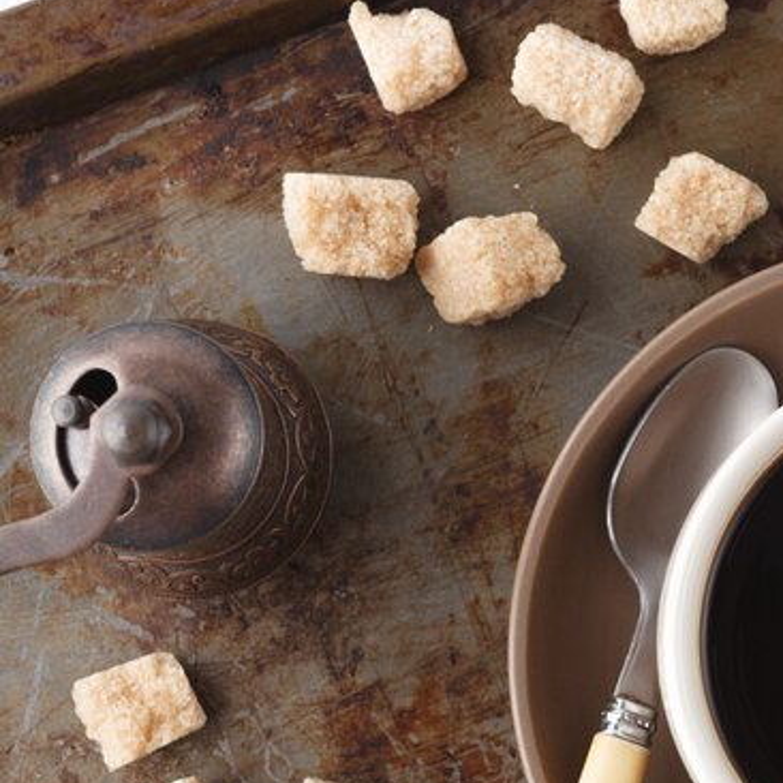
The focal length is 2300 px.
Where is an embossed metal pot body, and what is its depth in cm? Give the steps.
Position in the image: (215, 461)
Opposite edges: (82, 341), (298, 548)
Apparent span = sqrt((298 - 82)^2 + (548 - 341)^2) = 299 px
True span ≈ 4.9 cm
Distance = focal length * true span / apparent span = 2300 * 4.9 / 299 = 37.7 cm
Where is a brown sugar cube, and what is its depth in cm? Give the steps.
Position in the image: (488, 266)
Opposite edges: (422, 283), (557, 249)
Apparent span = sqrt((557 - 422)^2 + (283 - 249)^2) = 139 px
True span ≈ 2.4 cm
Distance = focal length * true span / apparent span = 2300 * 2.4 / 139 = 39.7 cm
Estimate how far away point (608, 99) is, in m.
0.404
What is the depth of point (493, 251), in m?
0.401
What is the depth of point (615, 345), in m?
0.413
